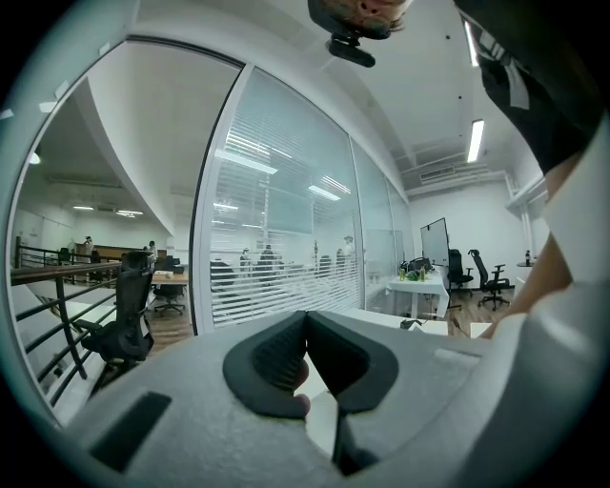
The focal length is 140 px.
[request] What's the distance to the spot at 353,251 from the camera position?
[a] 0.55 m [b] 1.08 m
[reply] [b] 1.08 m
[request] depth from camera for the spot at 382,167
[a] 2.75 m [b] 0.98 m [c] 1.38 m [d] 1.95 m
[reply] [d] 1.95 m
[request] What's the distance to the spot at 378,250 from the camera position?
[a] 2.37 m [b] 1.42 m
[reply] [b] 1.42 m
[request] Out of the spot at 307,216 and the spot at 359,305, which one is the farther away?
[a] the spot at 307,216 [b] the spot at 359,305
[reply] [b] the spot at 359,305
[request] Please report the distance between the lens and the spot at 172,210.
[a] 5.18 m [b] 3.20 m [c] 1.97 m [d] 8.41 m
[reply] [b] 3.20 m
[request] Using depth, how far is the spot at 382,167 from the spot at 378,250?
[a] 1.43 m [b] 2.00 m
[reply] [a] 1.43 m
